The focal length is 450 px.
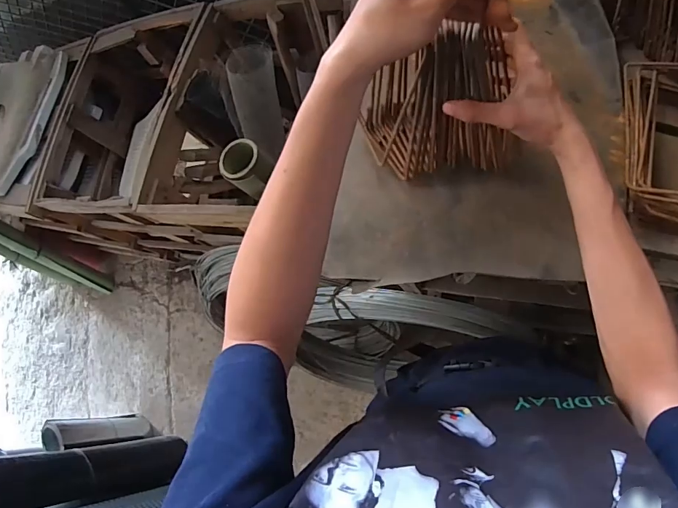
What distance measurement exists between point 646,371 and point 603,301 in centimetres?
7.7

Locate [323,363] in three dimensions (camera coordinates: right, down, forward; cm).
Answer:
(-5.0, 31.9, 129.4)

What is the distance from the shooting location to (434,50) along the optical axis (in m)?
0.326

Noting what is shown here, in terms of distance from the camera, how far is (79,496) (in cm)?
115.1

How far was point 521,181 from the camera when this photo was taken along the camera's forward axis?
47.6 centimetres

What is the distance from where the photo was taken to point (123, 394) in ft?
6.119

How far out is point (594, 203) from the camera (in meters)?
0.342

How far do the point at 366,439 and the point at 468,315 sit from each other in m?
0.645

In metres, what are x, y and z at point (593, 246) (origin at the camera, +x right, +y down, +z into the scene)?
(0.222, -0.008, 0.350)

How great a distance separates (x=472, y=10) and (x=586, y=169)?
0.172 meters

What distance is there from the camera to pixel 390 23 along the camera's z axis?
256mm

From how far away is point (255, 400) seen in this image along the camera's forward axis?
28.5 centimetres

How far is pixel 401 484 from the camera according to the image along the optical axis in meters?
0.244

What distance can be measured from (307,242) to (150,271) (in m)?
1.818

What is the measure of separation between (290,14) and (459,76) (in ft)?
2.783

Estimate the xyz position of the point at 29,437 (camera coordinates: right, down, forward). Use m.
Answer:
(-2.035, 1.099, 2.155)

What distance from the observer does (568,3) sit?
509 millimetres
